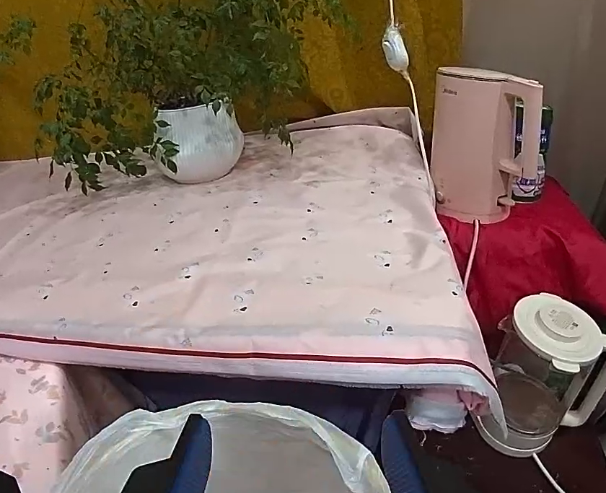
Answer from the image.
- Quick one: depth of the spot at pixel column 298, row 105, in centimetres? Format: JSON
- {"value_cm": 93.2}
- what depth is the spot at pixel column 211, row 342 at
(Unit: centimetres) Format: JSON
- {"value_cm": 38.4}
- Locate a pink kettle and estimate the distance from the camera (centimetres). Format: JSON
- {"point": [485, 149], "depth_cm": 64.2}
